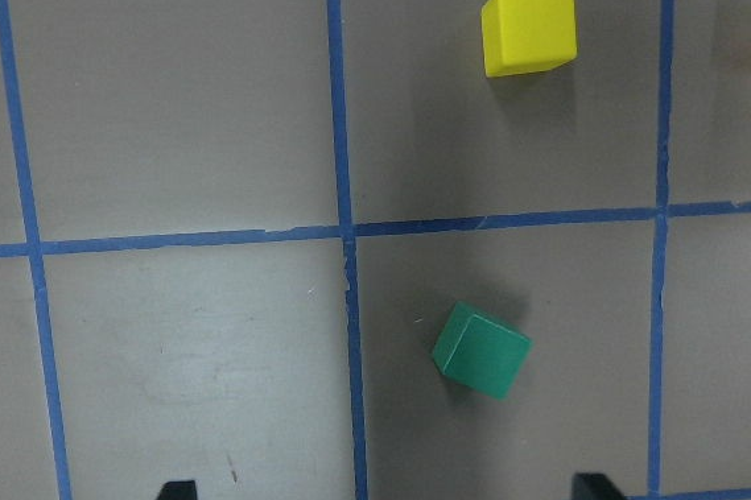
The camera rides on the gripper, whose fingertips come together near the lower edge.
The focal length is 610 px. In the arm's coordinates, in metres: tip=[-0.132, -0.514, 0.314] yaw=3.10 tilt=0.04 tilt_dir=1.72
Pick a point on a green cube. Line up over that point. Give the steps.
Green cube: at (479, 351)
Going straight down, the gripper lands at: (345, 286)
Gap right in the picture ≈ 0.095 m
Gap up in the picture ≈ -0.038 m
Picture right, in the arm's axes = (cos(yaw), sin(yaw)) = (cos(3.10), sin(3.10)) = (-0.999, 0.042)
Picture up, in the arm's axes = (-sin(yaw), cos(yaw)) = (-0.042, -0.999)
Move = gap right × picture right + gap up × picture up = 0.095 × (-0.999, 0.042) + (-0.038) × (-0.042, -0.999) = (-0.093, 0.042) m
Target = tip + move = (-0.132, -0.514) + (-0.093, 0.042) = (-0.225, -0.472) m
Distance to move = √((-0.093)² + 0.042²) = 0.102 m
Lined up before moving (within 0.02 m)? 0.102 ≥ 0.02, so no
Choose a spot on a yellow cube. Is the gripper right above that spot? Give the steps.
Yellow cube: at (527, 19)
Going straight down, the gripper lands at: (345, 286)
Gap right in the picture ≈ 0.119 m
Gap up in the picture ≈ 0.187 m
Picture right, in the arm's axes = (cos(yaw), sin(yaw)) = (cos(3.10), sin(3.10)) = (-0.999, 0.042)
Picture up, in the arm's axes = (-sin(yaw), cos(yaw)) = (-0.042, -0.999)
Move = gap right × picture right + gap up × picture up = 0.119 × (-0.999, 0.042) + 0.187 × (-0.042, -0.999) = (-0.127, -0.182) m
Target = tip + move = (-0.132, -0.514) + (-0.127, -0.182) = (-0.259, -0.696) m
Distance to move = √((-0.127)² + (-0.182)²) = 0.222 m
Lined up (within 0.02 m)? 0.222 ≥ 0.02, so no
